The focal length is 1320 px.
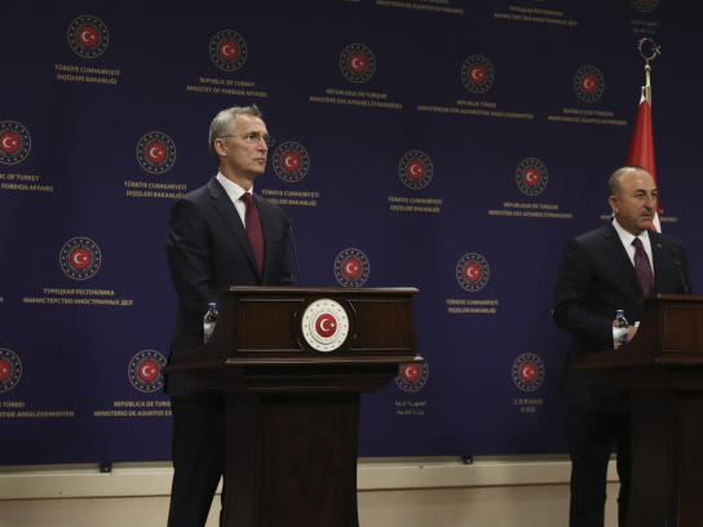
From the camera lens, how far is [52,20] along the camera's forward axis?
5.93 m

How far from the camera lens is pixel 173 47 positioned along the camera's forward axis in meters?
6.16

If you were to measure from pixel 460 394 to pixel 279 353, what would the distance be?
120 inches

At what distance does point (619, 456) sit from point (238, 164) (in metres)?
2.10

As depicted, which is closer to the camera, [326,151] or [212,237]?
[212,237]

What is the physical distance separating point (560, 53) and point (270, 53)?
64.6 inches

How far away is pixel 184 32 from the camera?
6.18 metres

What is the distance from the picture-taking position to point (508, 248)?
684cm

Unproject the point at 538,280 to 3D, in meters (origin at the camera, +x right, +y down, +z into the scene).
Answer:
(0.98, 0.09, 6.90)

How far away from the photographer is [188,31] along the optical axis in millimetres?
6191

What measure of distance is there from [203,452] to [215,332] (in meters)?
0.61

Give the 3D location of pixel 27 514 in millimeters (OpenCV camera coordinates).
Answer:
(-1405, 1091, 5804)

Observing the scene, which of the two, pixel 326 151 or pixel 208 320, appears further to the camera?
pixel 326 151

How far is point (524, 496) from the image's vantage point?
6800 millimetres

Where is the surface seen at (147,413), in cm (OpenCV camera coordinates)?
(-93, 69, 606)

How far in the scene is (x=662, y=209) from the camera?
23.5ft

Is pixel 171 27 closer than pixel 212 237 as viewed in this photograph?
No

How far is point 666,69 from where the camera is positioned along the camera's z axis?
7251 millimetres

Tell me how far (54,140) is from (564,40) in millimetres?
2766

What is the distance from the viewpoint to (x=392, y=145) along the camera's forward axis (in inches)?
260

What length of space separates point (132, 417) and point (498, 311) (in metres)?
1.95
